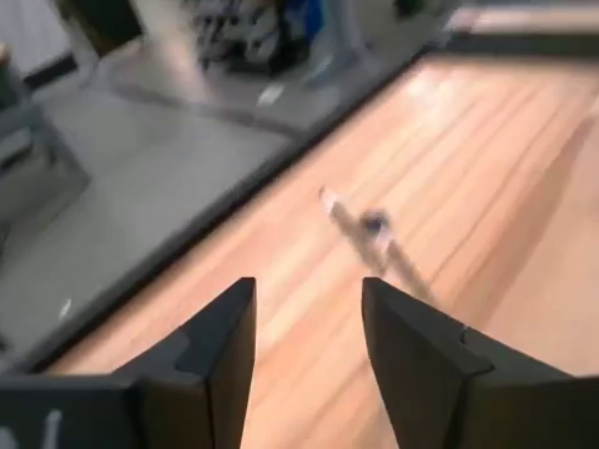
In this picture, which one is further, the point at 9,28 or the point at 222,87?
the point at 9,28

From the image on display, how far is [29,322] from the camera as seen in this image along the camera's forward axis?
5.402 ft

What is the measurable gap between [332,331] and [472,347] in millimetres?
262

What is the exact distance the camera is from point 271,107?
264.2 centimetres

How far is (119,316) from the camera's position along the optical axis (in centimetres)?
38.6

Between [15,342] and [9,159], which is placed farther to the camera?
[9,159]

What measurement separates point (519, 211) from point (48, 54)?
474.1cm

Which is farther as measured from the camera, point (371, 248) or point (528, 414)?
point (371, 248)

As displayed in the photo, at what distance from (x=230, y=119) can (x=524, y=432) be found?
2.776 m

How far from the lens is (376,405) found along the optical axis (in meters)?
0.272

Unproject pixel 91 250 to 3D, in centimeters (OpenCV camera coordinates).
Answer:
(-103.2, 12.7, 193.5)

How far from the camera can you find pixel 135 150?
2660 millimetres

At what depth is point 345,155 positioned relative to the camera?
1.648ft

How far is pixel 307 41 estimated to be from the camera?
3.144 metres

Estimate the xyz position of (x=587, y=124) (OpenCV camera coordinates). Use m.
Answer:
(0.301, -0.105, 0.441)

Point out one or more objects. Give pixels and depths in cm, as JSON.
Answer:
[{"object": "blurred brush", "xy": [372, 231], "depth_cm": 39.2}]

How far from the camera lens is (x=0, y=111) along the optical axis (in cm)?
210.5

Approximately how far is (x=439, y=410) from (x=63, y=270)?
84.54 inches
